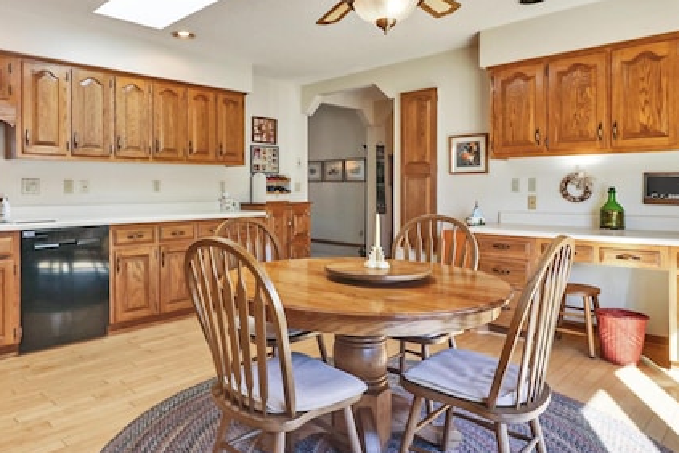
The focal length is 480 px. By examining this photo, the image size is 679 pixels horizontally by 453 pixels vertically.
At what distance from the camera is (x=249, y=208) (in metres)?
5.15

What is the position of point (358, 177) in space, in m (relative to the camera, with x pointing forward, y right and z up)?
(7.72, 0.27, 0.79)

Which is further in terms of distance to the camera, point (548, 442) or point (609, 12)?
point (609, 12)

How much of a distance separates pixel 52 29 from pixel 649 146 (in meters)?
4.35

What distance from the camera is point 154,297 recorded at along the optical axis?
3976 millimetres

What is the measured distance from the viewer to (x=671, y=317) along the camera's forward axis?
3.22m

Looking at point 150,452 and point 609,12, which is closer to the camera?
point 150,452

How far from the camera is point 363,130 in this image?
300 inches

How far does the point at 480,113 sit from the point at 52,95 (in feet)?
11.8

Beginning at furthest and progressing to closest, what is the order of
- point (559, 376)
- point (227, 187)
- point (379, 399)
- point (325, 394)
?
point (227, 187) → point (559, 376) → point (379, 399) → point (325, 394)

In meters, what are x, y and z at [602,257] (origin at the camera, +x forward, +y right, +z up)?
(3.39, 1.70, -0.19)

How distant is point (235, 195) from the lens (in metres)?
5.25

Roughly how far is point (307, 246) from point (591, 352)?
2.96m

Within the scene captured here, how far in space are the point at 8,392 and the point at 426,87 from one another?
4155 millimetres

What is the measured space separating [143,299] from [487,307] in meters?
3.07

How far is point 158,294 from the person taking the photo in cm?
400

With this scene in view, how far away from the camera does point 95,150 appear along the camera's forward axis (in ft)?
12.4

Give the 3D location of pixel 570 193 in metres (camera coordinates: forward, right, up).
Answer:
(4.01, 1.80, 0.27)

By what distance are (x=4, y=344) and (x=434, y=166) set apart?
383 cm

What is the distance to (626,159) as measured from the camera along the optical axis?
12.3 feet

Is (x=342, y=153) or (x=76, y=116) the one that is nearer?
(x=76, y=116)

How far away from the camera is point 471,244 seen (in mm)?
2798

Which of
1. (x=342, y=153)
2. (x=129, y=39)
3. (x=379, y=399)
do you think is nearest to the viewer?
(x=379, y=399)
